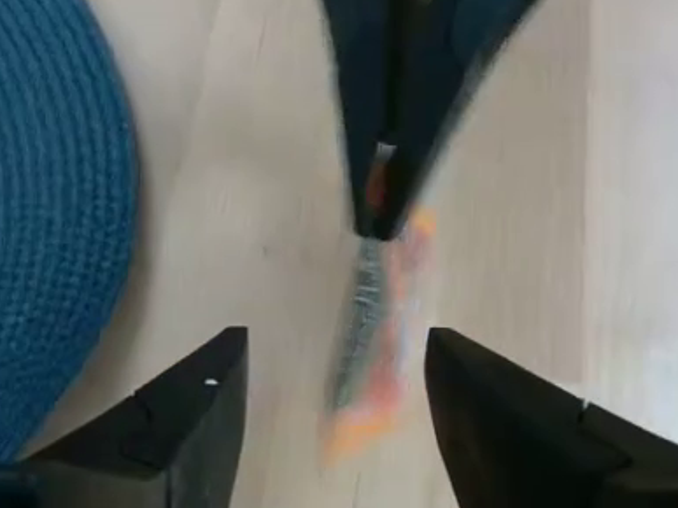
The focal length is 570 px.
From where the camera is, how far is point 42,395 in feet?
0.53

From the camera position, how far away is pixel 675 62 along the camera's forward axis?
0.765 feet

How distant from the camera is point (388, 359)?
184 millimetres

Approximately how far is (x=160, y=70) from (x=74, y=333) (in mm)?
99

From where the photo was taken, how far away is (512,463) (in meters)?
0.08

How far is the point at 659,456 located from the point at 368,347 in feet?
0.40

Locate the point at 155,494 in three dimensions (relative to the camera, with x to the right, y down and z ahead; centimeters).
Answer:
(-2.0, 2.6, 5.9)

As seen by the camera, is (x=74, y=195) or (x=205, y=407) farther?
(x=74, y=195)

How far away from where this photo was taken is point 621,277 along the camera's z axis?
204 millimetres

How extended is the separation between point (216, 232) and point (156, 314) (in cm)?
3.4

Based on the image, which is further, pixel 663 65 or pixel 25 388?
pixel 663 65

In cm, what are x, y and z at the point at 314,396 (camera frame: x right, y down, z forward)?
(-0.8, 4.5, 17.7)

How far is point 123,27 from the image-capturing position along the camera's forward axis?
204 millimetres

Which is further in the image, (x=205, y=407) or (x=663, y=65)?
(x=663, y=65)

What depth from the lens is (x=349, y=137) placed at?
4.67 inches

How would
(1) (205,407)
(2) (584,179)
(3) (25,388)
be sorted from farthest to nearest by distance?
(2) (584,179), (3) (25,388), (1) (205,407)

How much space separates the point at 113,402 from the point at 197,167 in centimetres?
8.2

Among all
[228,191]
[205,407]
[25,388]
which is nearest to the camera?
[205,407]

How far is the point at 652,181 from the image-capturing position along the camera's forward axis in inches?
8.52

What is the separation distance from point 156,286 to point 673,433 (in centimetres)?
17.1

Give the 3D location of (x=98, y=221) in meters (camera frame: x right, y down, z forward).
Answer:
(-0.077, -0.010, 0.174)

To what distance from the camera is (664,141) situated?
222 mm

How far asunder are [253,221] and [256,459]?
0.08 m
